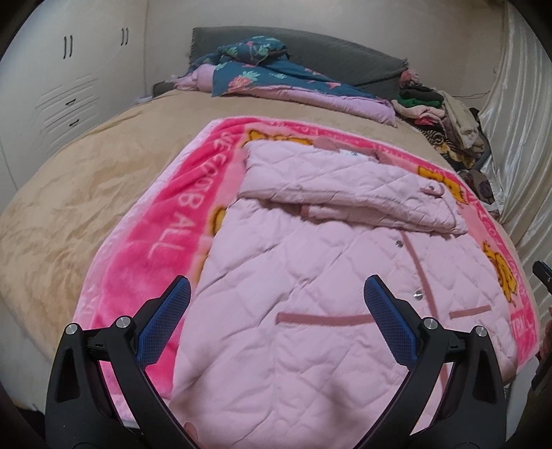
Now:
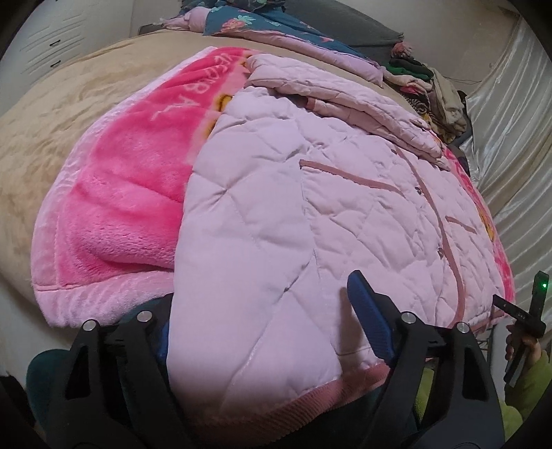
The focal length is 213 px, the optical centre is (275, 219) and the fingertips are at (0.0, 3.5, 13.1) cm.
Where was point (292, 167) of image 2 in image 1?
[266, 329]
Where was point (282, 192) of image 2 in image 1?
[248, 366]
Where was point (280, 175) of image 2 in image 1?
[247, 352]
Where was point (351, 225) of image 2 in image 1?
[315, 380]
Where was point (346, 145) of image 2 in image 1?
[336, 269]
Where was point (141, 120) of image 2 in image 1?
[140, 256]
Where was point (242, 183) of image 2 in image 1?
[211, 369]
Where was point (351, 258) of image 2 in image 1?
[308, 410]
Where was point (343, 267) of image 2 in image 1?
[298, 418]
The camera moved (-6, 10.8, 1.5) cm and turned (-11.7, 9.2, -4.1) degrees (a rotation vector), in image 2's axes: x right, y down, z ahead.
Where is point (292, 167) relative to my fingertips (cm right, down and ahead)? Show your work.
In image 1: (266, 329)
Lens distortion: too large to triangulate
Depth by eye ≈ 17.7 cm
Right of the camera = (x - centre x) × depth / focal length = (292 - 275) × 17.7 / 213 = 1.4 cm
Down from the camera = (y - centre y) × depth / focal length = (167 - 219) × 17.7 / 213 = -4.3 cm
From the fingertips = (right, down, depth) - fingertips = (1.4, -4.3, 17.7) - (0.0, 3.5, 13.1) = (1.4, -7.8, 4.6) cm
If I closed now, would that point be between the fingertips? no
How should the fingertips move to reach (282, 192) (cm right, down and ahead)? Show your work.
In image 1: (248, 366)
Lens distortion: too large to triangulate
Depth by eye ≈ 14.8 cm
Right of the camera = (x - centre x) × depth / focal length = (282 - 275) × 14.8 / 213 = 0.5 cm
Down from the camera = (y - centre y) × depth / focal length = (192 - 219) × 14.8 / 213 = -1.9 cm
From the fingertips = (right, down, depth) - fingertips = (0.5, -1.9, 14.8) - (0.0, 3.5, 13.1) = (0.5, -5.4, 1.7) cm
If I closed now, would that point be between the fingertips? no
